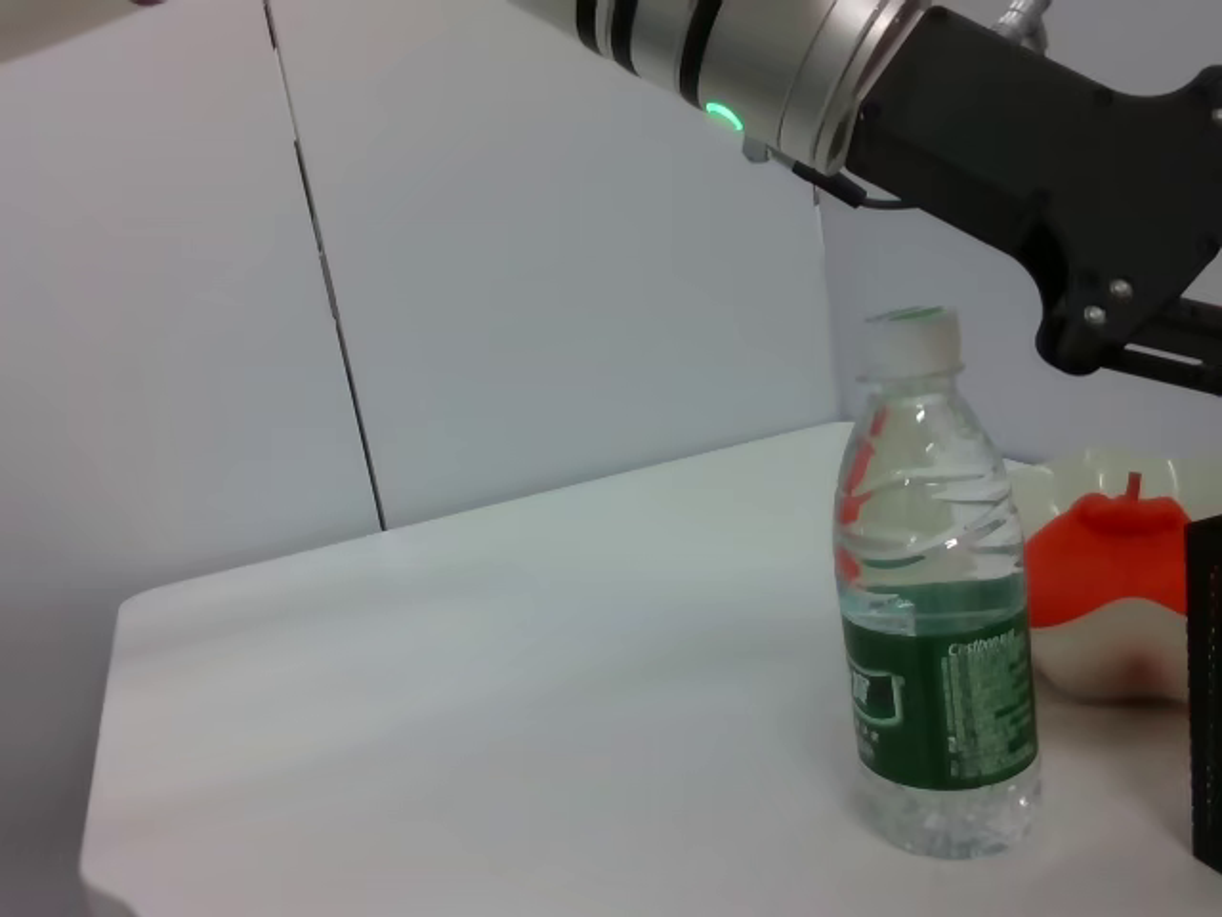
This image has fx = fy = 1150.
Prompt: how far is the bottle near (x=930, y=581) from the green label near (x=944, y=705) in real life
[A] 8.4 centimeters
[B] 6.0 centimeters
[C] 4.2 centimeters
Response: C

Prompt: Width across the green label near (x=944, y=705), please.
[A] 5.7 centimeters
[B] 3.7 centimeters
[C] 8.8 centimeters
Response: A

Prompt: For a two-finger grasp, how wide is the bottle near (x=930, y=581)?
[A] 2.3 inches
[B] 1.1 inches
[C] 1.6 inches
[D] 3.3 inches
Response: A

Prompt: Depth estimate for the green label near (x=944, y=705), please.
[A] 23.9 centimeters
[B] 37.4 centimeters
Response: B

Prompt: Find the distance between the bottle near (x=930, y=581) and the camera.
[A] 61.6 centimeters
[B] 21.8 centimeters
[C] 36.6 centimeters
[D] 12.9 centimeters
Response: C

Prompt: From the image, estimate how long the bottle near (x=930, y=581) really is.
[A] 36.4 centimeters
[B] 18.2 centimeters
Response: B

